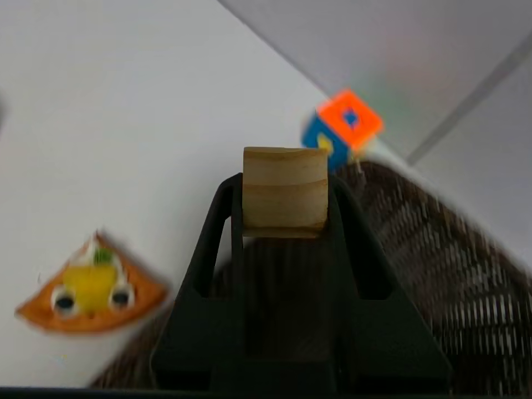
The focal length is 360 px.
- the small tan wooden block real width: 1.1 inches.
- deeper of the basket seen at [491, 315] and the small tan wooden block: The basket.
